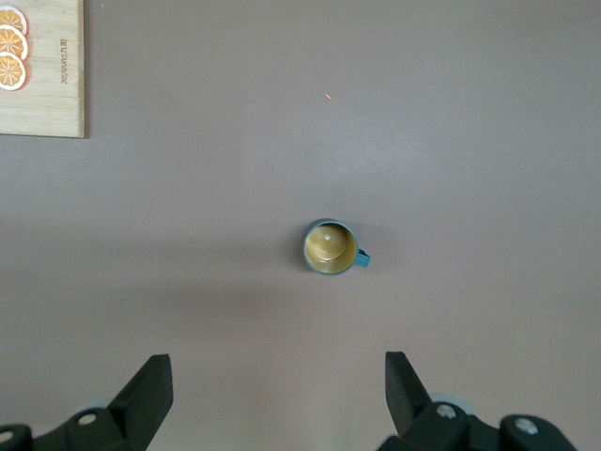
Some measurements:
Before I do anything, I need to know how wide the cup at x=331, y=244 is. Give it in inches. roughly 3.7 inches
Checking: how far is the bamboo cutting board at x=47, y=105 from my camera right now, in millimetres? roughly 597 millimetres
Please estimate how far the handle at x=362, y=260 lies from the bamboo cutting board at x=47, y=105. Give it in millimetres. roughly 575 millimetres
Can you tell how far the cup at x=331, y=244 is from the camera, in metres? roughly 0.628 metres
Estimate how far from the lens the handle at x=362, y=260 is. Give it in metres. roughly 0.562 metres
